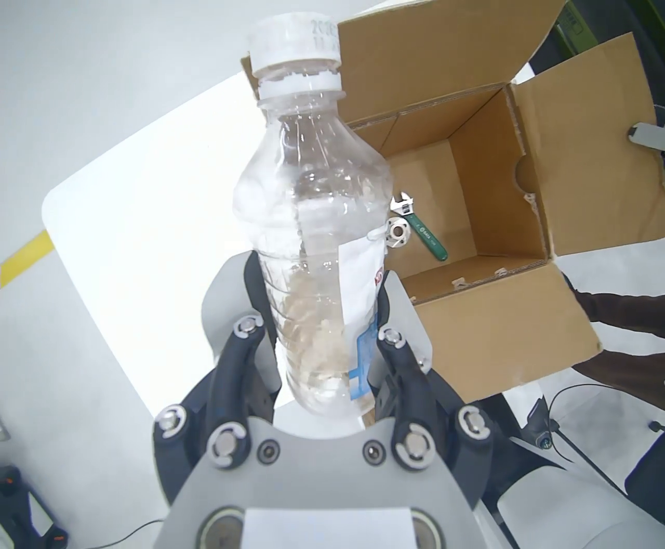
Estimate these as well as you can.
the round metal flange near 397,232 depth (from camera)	43.8 cm
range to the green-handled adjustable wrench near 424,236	43.3 cm
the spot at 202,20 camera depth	98.7 cm
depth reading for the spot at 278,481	5.4 cm
